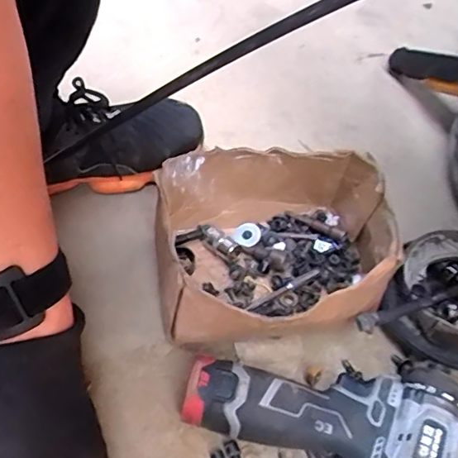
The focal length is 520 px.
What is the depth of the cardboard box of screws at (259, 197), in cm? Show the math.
Edges: (155, 247), (401, 247)
Actual size ~ 22.0 cm
Apparent size = 401 - 155 = 246 px
Depth = focal length * actual size / apparent size = 520 * 22.0 / 246 = 46.5 cm
